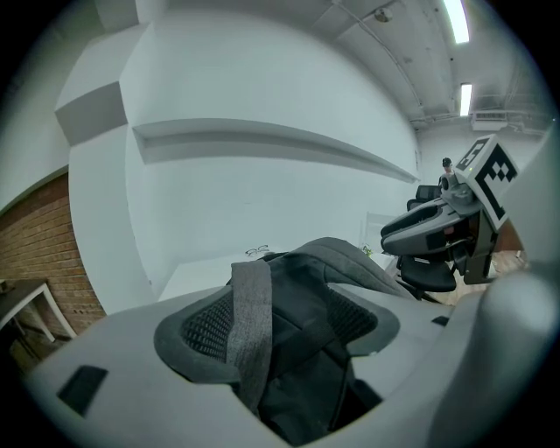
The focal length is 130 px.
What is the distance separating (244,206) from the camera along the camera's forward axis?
0.808 meters

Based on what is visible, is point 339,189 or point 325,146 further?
point 339,189

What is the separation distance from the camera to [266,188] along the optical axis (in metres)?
0.850

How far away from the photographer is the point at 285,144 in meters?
0.851

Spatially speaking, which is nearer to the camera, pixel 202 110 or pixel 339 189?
pixel 202 110

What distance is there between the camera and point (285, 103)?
0.651m

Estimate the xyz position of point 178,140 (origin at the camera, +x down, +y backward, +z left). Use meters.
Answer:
(-0.460, -0.563, 0.569)

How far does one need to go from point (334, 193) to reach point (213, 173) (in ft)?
3.215

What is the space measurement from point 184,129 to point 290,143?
682 millimetres

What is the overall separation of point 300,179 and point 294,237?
0.444m

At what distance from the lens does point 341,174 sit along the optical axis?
1.137 metres

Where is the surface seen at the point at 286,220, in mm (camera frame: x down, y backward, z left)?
(-9, -962, -45)

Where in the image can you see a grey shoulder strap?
(249, 323)

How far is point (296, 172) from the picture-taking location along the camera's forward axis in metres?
0.926

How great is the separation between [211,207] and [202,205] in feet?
0.174

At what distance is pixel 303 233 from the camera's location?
41.34 inches

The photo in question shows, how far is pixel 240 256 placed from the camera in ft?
2.532

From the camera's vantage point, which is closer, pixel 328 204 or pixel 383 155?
pixel 328 204
